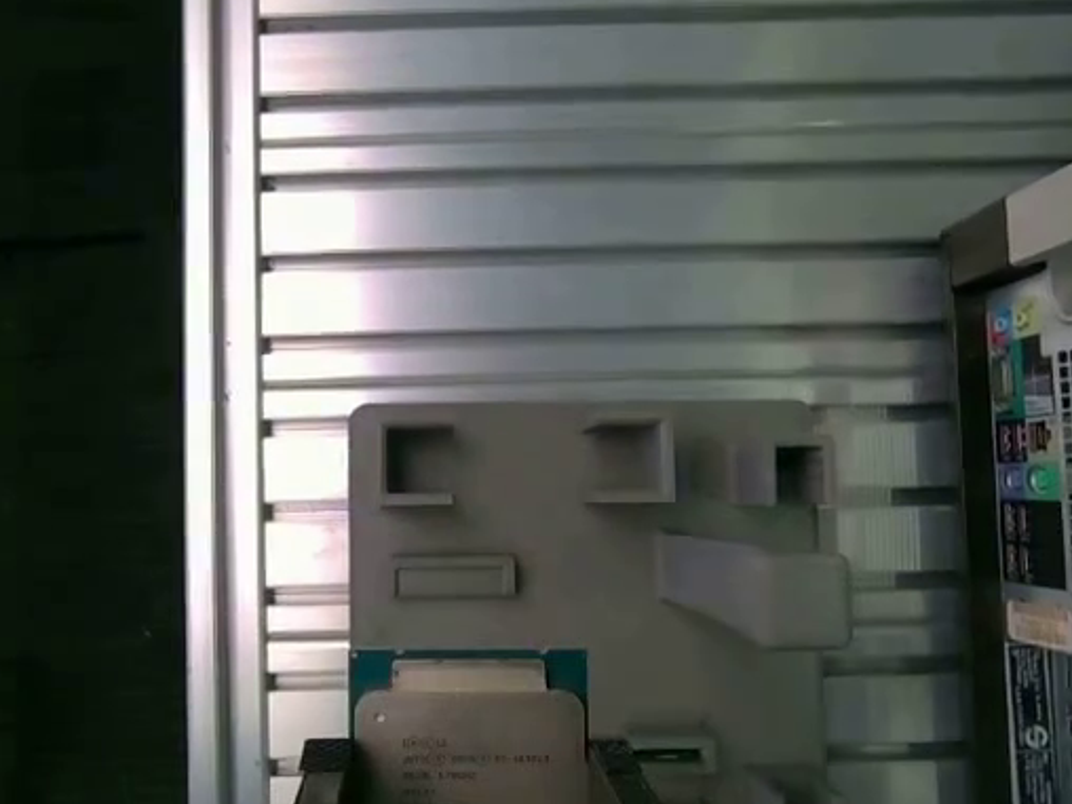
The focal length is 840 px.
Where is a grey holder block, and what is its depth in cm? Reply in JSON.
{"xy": [786, 602], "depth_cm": 24.9}
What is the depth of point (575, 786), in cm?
15.1
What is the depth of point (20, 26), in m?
1.264
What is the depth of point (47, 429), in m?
1.235
